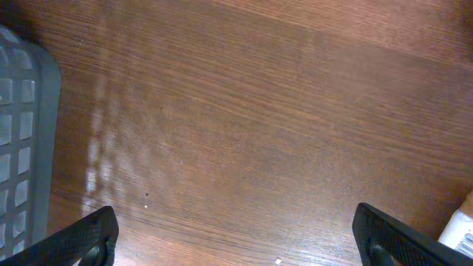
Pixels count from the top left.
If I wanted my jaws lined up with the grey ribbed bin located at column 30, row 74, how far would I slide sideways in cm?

Left: 20 cm.

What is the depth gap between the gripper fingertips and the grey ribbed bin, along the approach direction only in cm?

Approx. 16 cm.

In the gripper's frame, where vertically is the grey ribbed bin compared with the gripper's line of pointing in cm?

Up: 2 cm.

